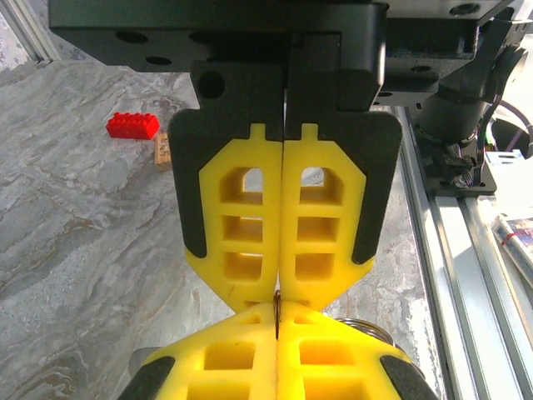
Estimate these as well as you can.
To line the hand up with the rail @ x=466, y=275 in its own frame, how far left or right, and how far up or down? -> Right 16.9 cm / down 11.0 cm.
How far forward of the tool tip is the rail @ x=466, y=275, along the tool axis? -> Roughly 16.1 cm.
